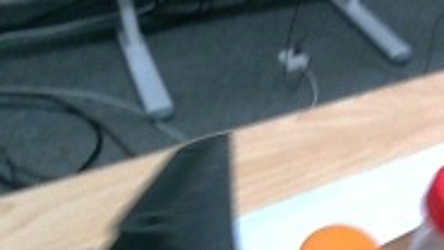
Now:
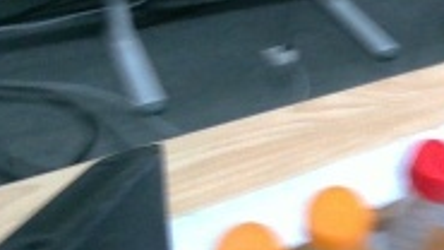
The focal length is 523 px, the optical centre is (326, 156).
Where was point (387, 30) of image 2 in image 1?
[400, 33]
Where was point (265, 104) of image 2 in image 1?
[274, 110]
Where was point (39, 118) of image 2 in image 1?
[45, 126]
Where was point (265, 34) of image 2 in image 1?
[274, 39]
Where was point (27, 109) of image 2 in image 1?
[33, 116]
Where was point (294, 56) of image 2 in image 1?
[302, 61]
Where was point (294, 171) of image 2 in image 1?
[296, 187]
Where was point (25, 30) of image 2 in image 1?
[32, 36]
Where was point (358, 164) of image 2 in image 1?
[369, 179]
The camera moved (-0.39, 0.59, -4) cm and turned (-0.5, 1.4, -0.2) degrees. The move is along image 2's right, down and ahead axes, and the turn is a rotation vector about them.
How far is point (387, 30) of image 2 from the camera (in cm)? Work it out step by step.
Match in image 1: (400, 33)
Lens distortion: small
Corrected for the turn = (400, 33) rotated by (0.5, -1.4, 0.2) degrees = (388, 29)
Disparity in x = 388 - 387 = 1 px, too small to triangulate
Estimated depth: about 178.5 cm
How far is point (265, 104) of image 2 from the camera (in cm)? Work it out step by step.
Match in image 1: (274, 110)
Lens distortion: small
Corrected for the turn = (274, 110) rotated by (0.5, -1.4, 0.2) degrees = (261, 105)
Disparity in x = 261 - 265 = -4 px, too small to triangulate
Estimated depth: about 143.0 cm
